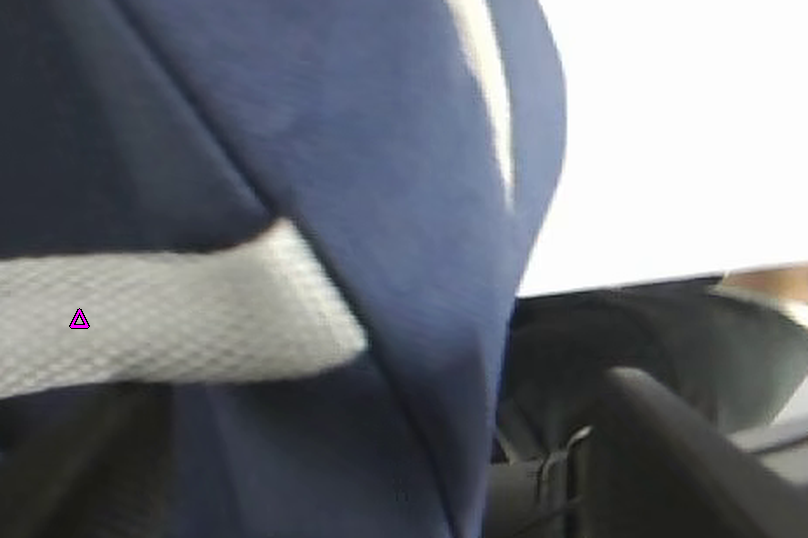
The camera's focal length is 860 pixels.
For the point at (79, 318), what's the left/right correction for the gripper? Left: 3.7 centimeters
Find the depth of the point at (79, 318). 10.2 centimeters
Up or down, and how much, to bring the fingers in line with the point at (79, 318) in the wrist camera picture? Up: 2.9 centimeters
